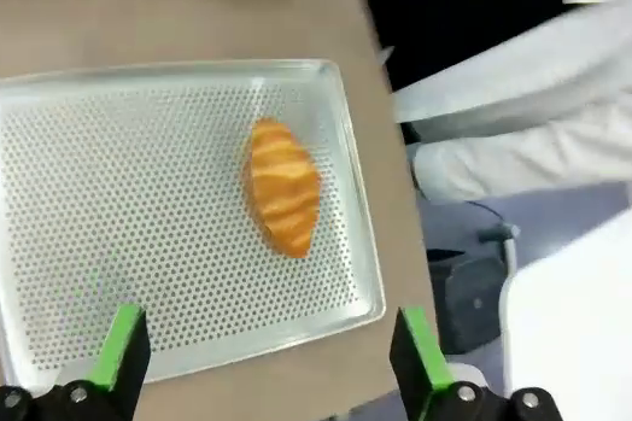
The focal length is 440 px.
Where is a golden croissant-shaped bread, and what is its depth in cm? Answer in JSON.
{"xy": [282, 187], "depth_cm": 41.8}
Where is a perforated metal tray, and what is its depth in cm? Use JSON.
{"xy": [68, 194], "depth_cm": 38.7}
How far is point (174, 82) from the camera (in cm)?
44.5
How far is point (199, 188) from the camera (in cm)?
43.5
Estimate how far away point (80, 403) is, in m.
0.086
